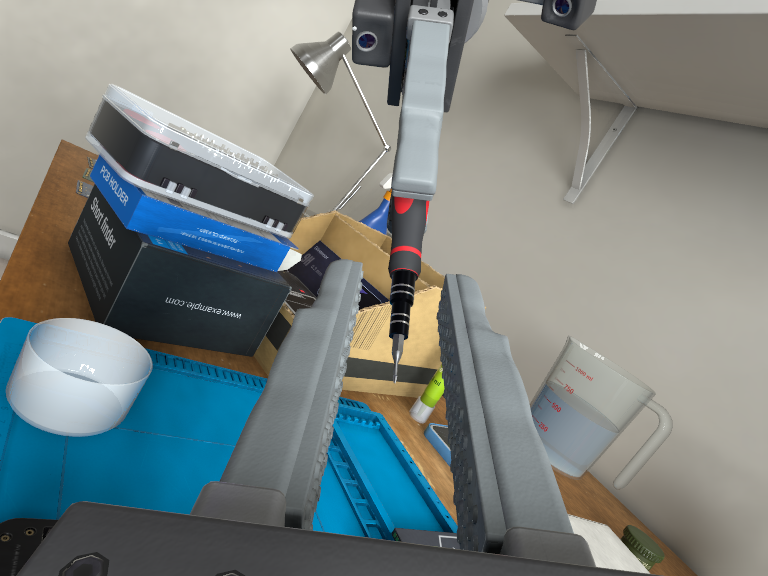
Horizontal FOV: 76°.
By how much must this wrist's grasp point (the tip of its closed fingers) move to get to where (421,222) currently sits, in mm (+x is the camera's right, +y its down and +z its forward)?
(10, -28, 36)

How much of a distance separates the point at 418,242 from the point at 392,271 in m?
0.017

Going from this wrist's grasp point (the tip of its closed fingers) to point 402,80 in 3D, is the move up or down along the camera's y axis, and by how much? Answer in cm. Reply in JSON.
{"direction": "up", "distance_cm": 12.6}

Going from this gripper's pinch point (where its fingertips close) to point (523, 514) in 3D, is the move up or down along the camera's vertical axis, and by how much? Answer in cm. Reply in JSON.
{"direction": "down", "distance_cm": 3.5}

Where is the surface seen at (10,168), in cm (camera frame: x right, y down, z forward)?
(-129.1, -41.3, 171.2)

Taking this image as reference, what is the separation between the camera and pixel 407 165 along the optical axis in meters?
0.198

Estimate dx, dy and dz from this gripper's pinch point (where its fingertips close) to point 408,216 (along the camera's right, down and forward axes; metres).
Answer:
(0.004, -0.030, 0.034)

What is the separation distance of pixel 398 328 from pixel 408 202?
5.6 centimetres

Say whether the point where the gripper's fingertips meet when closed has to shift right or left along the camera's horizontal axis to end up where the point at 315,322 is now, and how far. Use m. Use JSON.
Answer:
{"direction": "left", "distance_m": 0.023}

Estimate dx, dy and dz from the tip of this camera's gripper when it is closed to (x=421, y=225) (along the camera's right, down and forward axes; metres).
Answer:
(0.010, -0.026, 0.035)

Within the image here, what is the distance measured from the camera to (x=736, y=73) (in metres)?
0.593

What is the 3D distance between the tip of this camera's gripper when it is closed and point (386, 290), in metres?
0.370

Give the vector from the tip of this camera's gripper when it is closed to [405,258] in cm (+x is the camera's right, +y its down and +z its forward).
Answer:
(0.3, -1.2, 2.5)

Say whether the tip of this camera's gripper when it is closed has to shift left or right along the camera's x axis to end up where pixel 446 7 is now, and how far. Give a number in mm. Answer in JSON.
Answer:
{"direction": "right", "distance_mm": 26}

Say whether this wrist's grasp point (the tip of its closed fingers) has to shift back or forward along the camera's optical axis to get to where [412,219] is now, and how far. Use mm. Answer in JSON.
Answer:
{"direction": "forward", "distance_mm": 34}

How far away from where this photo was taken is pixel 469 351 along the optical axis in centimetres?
12.1

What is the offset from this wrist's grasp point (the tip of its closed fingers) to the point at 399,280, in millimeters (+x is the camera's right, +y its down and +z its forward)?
(0, -3, 23)

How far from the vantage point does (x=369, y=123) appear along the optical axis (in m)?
1.564

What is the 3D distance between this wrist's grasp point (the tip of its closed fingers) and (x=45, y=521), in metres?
0.171
